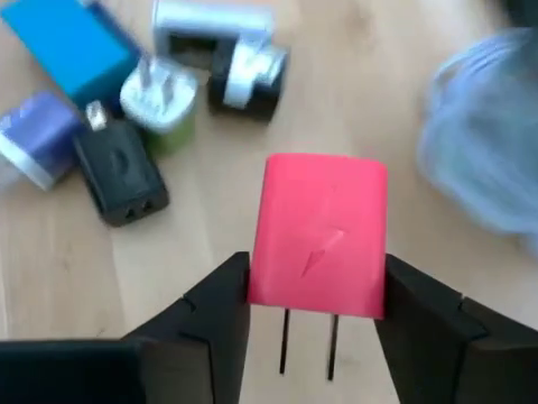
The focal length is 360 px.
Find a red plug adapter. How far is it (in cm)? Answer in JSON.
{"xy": [317, 229], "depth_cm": 8.0}
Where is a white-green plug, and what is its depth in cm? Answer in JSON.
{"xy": [160, 101], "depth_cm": 16.2}
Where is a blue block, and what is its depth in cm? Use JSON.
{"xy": [70, 51], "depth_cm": 16.6}
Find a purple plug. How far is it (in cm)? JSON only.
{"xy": [30, 134], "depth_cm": 15.3}
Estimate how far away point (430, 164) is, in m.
0.22
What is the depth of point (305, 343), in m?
0.18
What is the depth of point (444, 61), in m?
0.25
